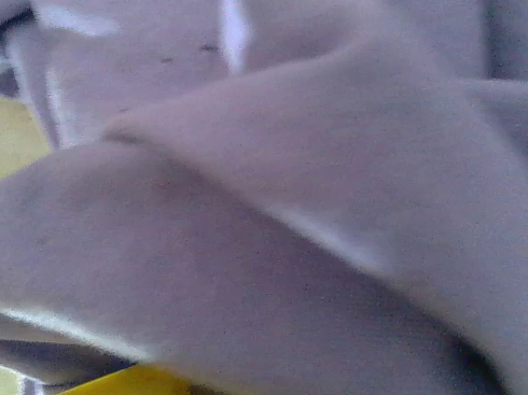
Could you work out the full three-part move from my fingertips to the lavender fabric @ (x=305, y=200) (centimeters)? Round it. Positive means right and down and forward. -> (1, -5, -1)
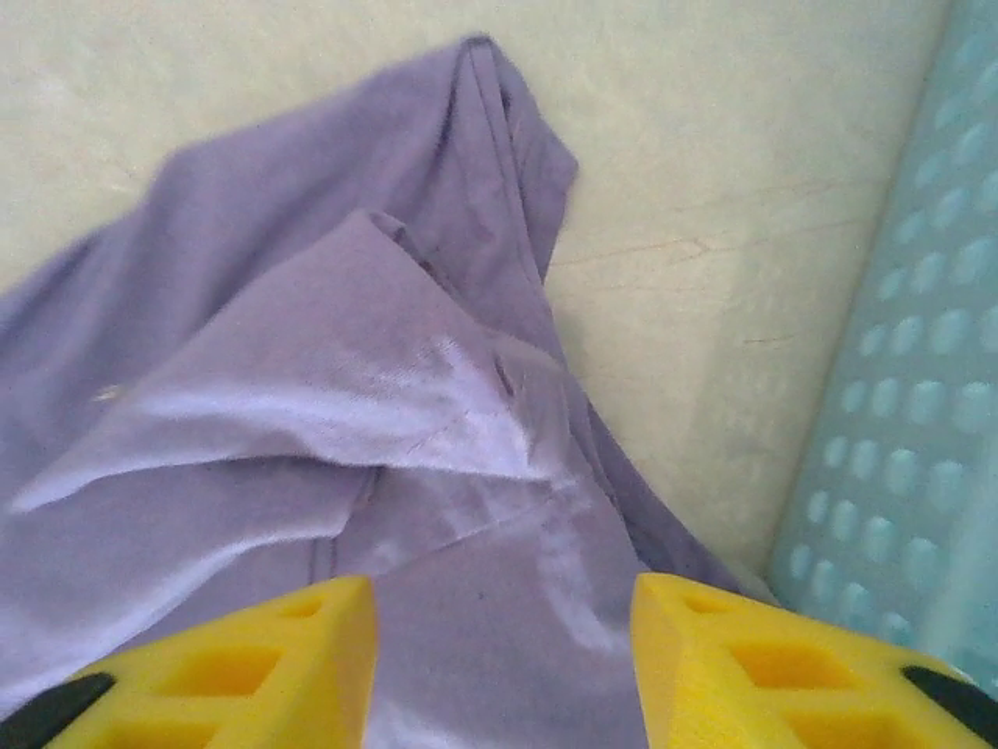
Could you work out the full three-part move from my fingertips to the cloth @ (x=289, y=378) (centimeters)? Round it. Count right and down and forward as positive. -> (-5, -1, 5)
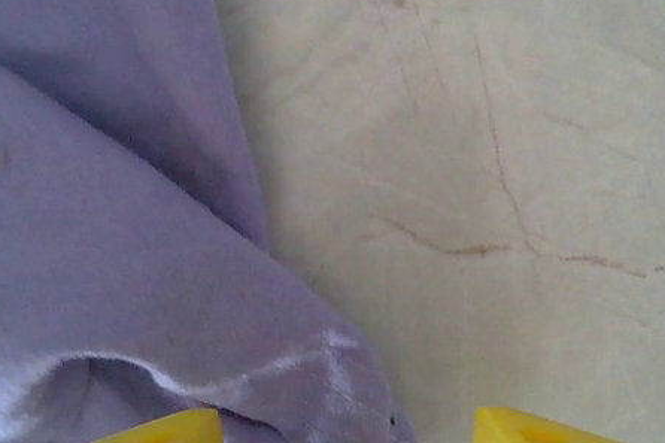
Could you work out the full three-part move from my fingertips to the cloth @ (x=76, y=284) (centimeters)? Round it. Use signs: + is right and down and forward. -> (-5, -1, 2)
